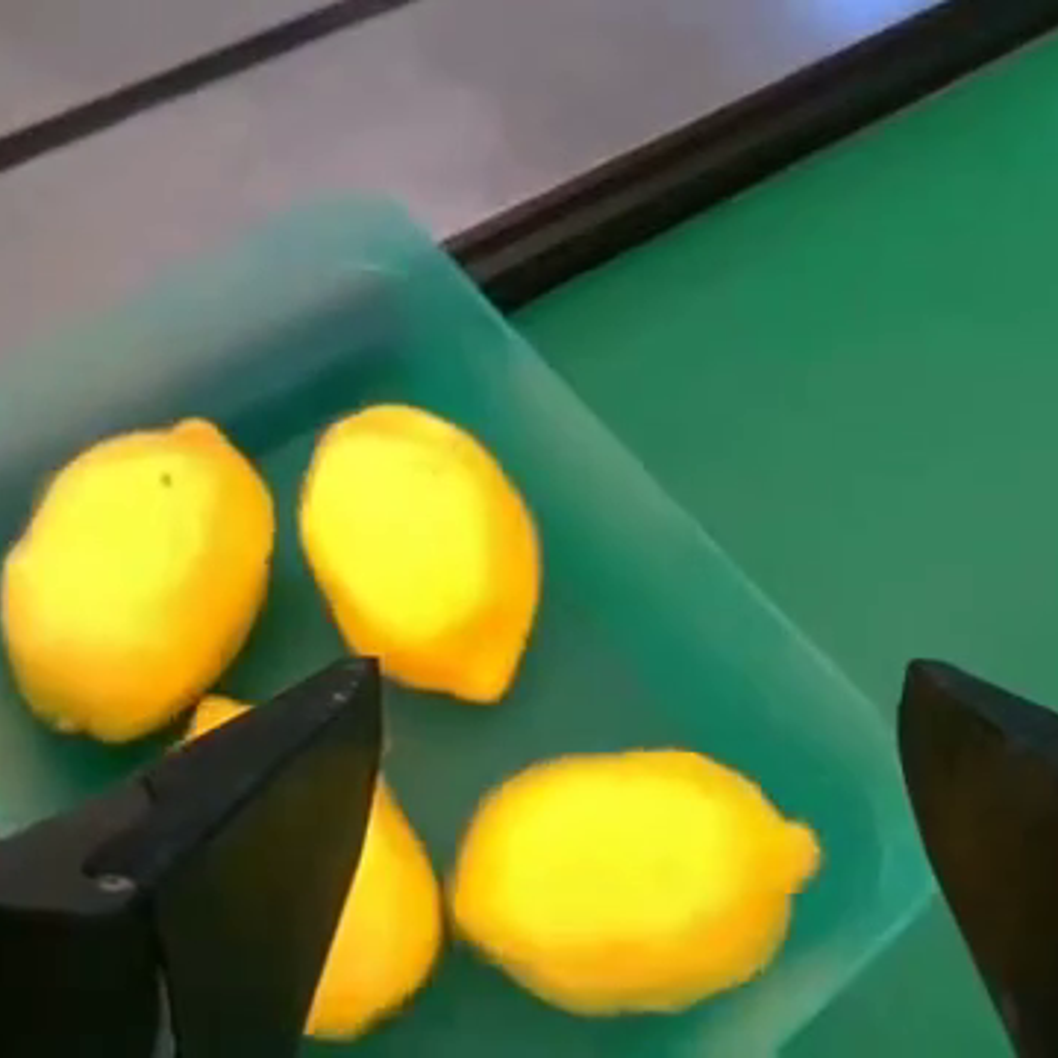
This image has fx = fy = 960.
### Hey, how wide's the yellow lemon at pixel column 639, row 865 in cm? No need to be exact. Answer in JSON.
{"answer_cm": 6}

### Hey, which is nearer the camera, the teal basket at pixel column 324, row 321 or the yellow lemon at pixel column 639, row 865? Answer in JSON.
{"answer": "yellow lemon"}

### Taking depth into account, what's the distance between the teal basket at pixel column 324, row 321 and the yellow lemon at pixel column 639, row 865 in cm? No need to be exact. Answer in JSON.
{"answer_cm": 14}

